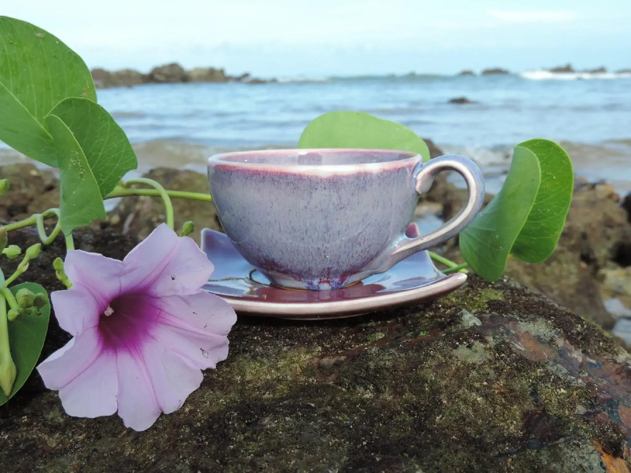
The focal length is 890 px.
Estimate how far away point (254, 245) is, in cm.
32.6
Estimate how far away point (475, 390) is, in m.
0.280
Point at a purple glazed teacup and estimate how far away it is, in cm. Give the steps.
Pixel: (329, 209)
Edge pixels: (217, 215), (481, 204)
Size in the image = √((481 - 217)² + (215 - 204)²) = 264 px
Physical size ≈ 9.4 cm
Distance from the camera = focal length × physical size / size in the image = 890 × 9.4 / 264 = 31.7 cm
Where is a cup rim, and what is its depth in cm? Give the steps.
Pixel: (332, 166)
Edge pixels: (207, 159), (421, 159)
Size in the image = 421 - 207 = 214 px
Physical size ≈ 7.6 cm
Distance from the camera = focal length × physical size / size in the image = 890 × 7.6 / 214 = 31.6 cm
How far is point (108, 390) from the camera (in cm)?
25.9
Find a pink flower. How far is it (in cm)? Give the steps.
Pixel: (137, 330)
Edge pixels: (73, 415), (198, 248)
Size in the image = √((198 - 73)² + (415 - 248)²) = 209 px
Physical size ≈ 6.2 cm
Distance from the camera = focal length × physical size / size in the image = 890 × 6.2 / 209 = 26.4 cm
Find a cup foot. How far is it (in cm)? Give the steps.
Pixel: (311, 282)
Edge pixels: (265, 276), (363, 277)
Size in the image = √((363 - 265)² + (277 - 276)²) = 98 px
Physical size ≈ 3.7 cm
Distance from the camera = focal length × physical size / size in the image = 890 × 3.7 / 98 = 33.6 cm
